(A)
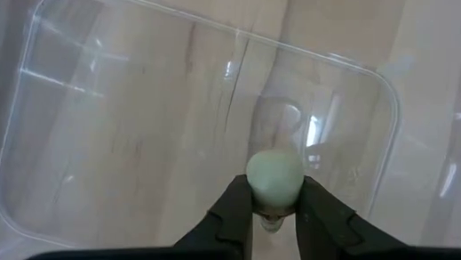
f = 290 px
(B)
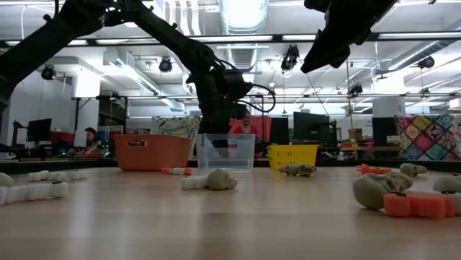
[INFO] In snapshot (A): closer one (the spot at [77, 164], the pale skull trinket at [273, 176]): the pale skull trinket at [273, 176]
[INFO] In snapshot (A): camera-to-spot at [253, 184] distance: 9.5 cm
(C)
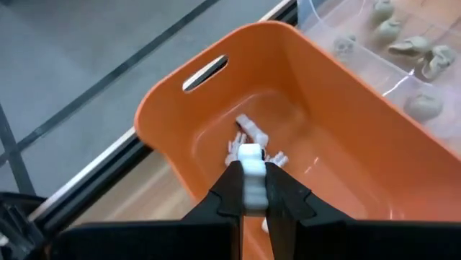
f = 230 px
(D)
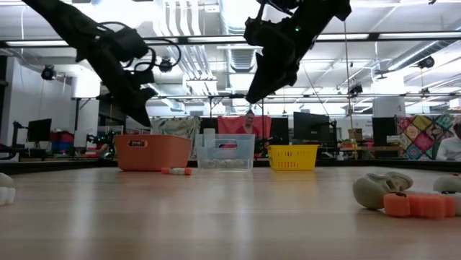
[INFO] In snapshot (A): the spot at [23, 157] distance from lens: 13.7 cm
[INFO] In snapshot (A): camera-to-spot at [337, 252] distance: 5.8 cm
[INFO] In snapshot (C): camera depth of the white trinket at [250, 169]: 9.9 cm
